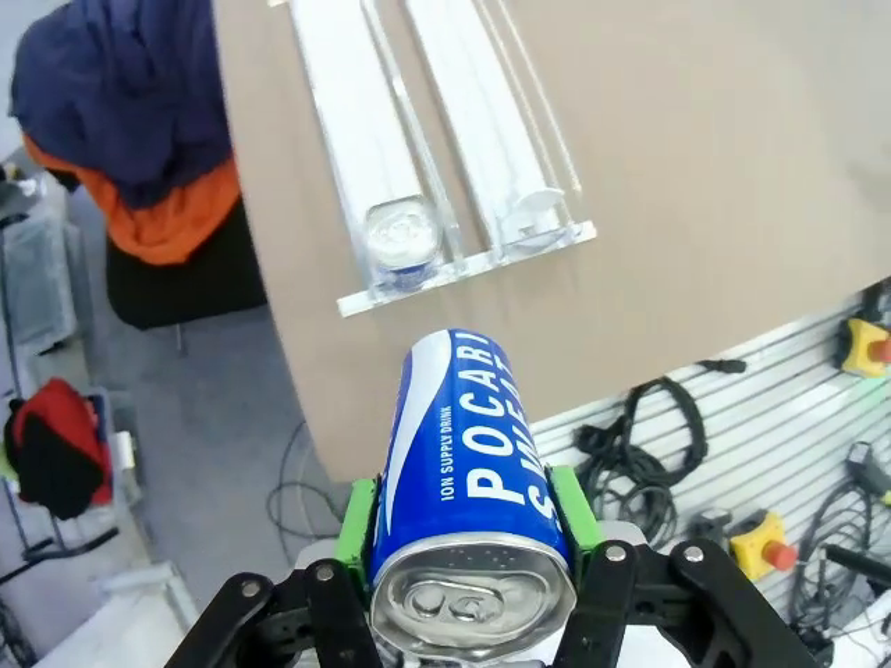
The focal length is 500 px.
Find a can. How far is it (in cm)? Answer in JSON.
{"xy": [471, 581], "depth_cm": 10.3}
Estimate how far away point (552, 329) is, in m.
0.47
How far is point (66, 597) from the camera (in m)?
1.29
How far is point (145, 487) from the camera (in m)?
1.32
